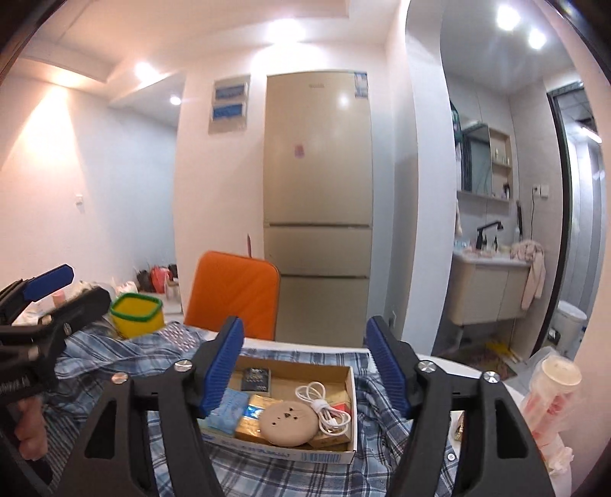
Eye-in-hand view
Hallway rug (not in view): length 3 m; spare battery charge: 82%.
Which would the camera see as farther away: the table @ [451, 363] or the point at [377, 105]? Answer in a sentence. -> When the table @ [451, 363] and the point at [377, 105] are compared by camera distance, the farther is the point at [377, 105].
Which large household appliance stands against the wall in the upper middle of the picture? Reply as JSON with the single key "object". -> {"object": "refrigerator"}
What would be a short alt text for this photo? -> Robot grippers facing a box of items at home
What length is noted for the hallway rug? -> The hallway rug is noted as 3 m long.
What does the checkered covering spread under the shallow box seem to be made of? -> Woven fabric
